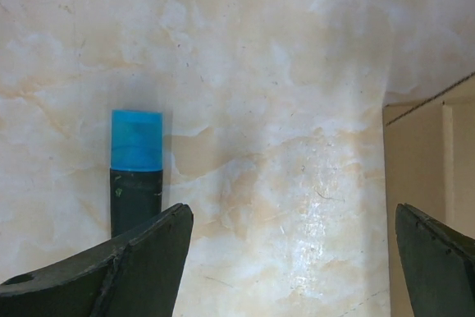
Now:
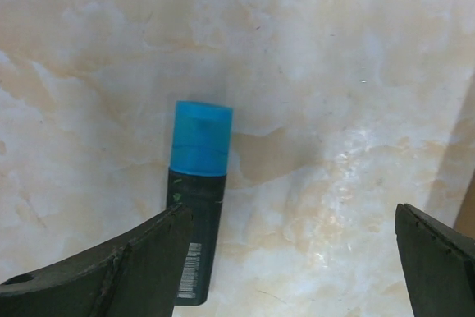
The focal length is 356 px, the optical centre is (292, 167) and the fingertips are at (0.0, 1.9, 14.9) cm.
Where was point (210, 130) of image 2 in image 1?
[144, 132]
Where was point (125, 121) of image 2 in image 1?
[68, 132]
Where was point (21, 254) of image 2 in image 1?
out of view
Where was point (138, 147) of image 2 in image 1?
[82, 154]
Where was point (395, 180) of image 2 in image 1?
[315, 166]
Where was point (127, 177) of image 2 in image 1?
[74, 182]
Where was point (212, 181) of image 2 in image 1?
[150, 176]
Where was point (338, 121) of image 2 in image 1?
[258, 118]
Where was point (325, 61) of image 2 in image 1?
[240, 68]
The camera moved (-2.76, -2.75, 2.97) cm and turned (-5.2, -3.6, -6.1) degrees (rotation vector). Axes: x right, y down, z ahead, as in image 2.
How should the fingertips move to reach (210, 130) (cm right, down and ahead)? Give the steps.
In image 1: (144, 132)
Lens distortion: small
With the camera's turn undone = (144, 132) rotated by (5.2, 3.6, 6.1) degrees = (174, 86)
Parallax in y = 86 - 130 = -44 px
Pixels from centre = 86 - 167 = -81 px
Depth = (focal length · move down - pixels from centre · move ahead) / parallax = (356 · (-2.75) - (-81) · 2.97) / (-44) = (-979 - (-240.57)) / (-44) = -738.43 / (-44) = 16.8 cm
Right of the camera = (x - centre x) · depth / focal length = (210 - 292) · 16.8 / 356 = -3.9 cm
Down from the camera = (y - centre y) · depth / focal length = (130 - 167) · 16.8 / 356 = -1.7 cm
Offset = (right, down, depth) - fingertips = (-3.9, -1.7, 16.8) - (0.0, 1.9, 14.9) = (-3.9, -3.6, 1.9) cm
Between the fingers? no
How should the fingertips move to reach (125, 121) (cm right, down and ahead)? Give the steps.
In image 1: (68, 132)
Lens distortion: small
With the camera's turn undone = (68, 132) rotated by (5.2, 3.6, 6.1) degrees = (101, 79)
Parallax in y = 79 - 121 = -42 px
Pixels from centre = 79 - 167 = -88 px
Depth = (focal length · move down - pixels from centre · move ahead) / parallax = (356 · (-2.75) - (-88) · 2.97) / (-42) = (-979 - (-261.36)) / (-42) = -717.64 / (-42) = 17.1 cm
Right of the camera = (x - centre x) · depth / focal length = (125 - 292) · 17.1 / 356 = -8.0 cm
Down from the camera = (y - centre y) · depth / focal length = (121 - 167) · 17.1 / 356 = -2.2 cm
Offset = (right, down, depth) - fingertips = (-8.0, -2.2, 17.1) - (0.0, 1.9, 14.9) = (-8.0, -4.1, 2.2) cm
Between the fingers? no
